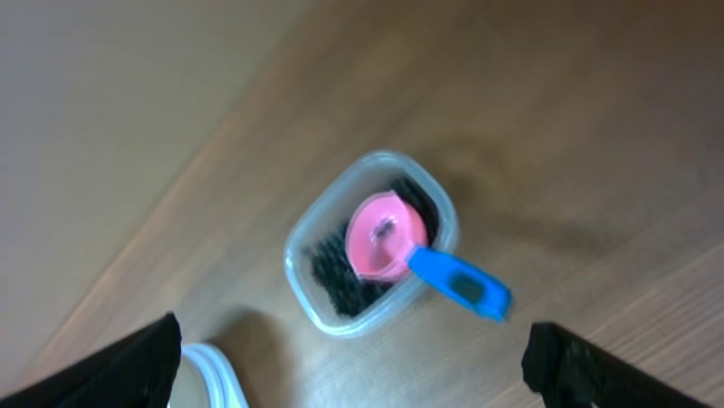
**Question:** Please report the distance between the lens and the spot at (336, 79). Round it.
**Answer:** Approximately 47 cm

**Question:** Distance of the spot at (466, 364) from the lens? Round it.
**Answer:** Approximately 32 cm

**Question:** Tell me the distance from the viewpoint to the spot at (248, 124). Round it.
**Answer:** Approximately 54 cm

